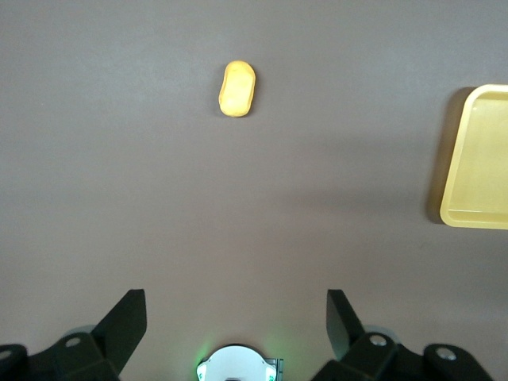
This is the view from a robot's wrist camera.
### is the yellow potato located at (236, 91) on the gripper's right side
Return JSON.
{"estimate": false}

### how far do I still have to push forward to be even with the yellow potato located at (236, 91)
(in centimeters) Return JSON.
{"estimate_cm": 36.9}

